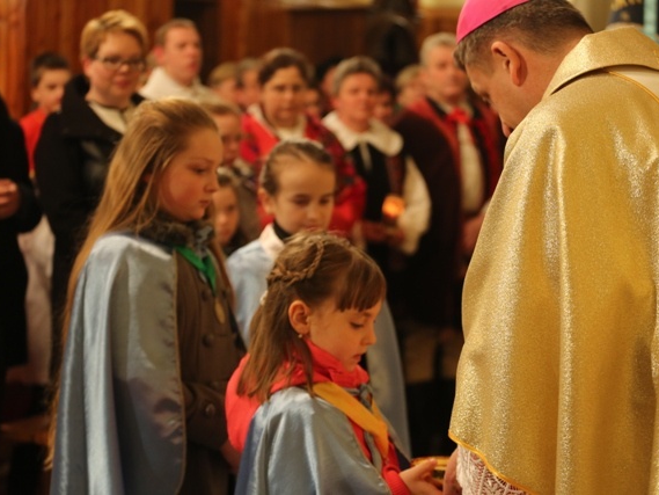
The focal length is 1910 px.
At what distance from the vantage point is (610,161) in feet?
12.2

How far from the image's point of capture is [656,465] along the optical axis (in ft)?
11.7

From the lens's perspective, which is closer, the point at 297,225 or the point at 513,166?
the point at 513,166

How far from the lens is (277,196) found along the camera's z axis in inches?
248

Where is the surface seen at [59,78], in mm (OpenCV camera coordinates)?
(-1463, -917, 10349)

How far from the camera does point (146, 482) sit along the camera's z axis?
539cm

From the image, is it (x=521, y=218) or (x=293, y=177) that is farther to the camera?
(x=293, y=177)

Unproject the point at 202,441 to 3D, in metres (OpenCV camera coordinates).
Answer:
(-0.37, 0.56, 5.48)

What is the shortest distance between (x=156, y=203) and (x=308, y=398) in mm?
1262

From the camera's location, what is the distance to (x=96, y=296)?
17.7 ft

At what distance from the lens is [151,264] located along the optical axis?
17.7ft

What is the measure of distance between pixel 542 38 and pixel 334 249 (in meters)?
0.89

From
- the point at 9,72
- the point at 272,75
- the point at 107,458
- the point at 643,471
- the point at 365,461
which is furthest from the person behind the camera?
the point at 9,72

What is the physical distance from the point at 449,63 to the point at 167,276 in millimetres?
5564

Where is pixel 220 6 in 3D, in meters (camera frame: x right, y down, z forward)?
(-0.95, -2.11, 16.72)

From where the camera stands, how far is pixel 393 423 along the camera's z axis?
19.9 ft

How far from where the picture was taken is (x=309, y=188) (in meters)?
6.21

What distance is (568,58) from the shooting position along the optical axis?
3.98m

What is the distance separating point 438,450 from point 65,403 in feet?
15.5

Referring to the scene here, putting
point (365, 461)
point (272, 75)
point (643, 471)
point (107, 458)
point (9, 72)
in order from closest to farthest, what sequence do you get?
point (643, 471), point (365, 461), point (107, 458), point (272, 75), point (9, 72)

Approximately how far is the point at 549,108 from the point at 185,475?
2157mm

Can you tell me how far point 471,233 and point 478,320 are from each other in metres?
6.73

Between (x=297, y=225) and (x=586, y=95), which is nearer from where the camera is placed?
(x=586, y=95)
